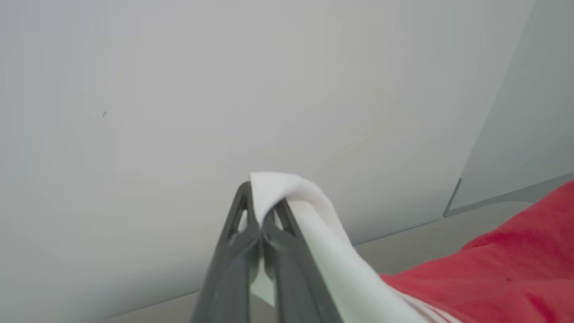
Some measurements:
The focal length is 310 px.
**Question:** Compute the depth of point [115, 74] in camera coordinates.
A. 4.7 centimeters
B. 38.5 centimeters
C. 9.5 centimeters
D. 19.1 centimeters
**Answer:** B

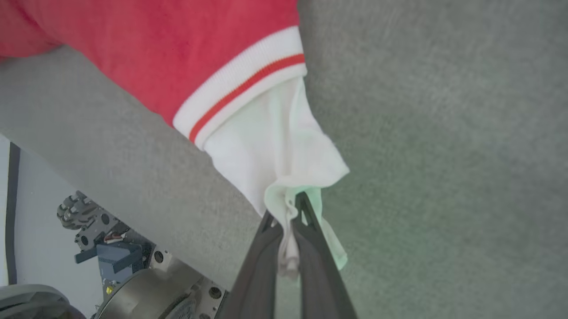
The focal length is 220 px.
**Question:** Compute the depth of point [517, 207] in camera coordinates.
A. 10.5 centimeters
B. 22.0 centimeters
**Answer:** A

